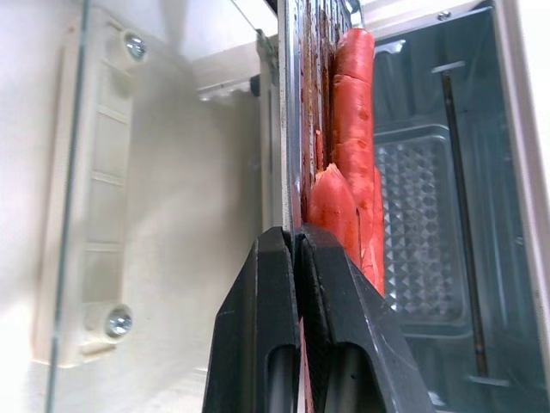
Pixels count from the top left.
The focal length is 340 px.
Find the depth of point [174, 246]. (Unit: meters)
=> Around 0.215 meters
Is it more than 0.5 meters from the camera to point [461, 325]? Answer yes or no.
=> No
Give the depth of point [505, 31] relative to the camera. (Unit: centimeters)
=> Around 18.7 centimeters
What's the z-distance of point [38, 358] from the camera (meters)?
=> Around 0.132 meters
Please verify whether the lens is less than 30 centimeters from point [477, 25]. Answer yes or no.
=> Yes
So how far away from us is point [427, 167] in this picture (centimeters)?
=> Around 31.8 centimeters
